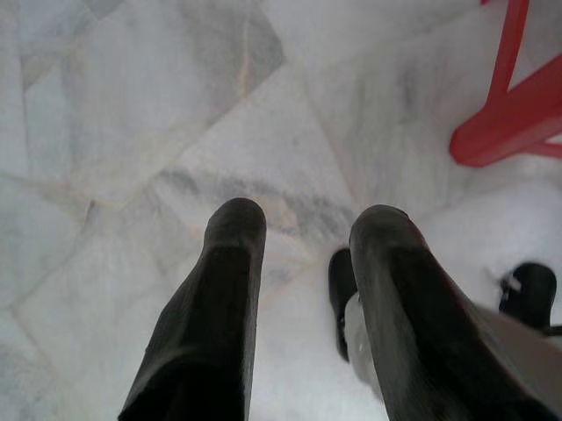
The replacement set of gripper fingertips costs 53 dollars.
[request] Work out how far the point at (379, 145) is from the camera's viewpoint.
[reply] 63.5cm
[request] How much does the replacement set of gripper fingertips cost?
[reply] The replacement set costs 53 dollars.
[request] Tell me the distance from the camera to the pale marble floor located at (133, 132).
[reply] 69.5cm
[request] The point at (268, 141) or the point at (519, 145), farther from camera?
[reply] the point at (268, 141)
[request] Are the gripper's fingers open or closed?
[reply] Open
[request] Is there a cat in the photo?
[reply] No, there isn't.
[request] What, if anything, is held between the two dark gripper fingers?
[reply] The gripper isn't holding anything.
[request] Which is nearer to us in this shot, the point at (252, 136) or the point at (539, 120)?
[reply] the point at (539, 120)
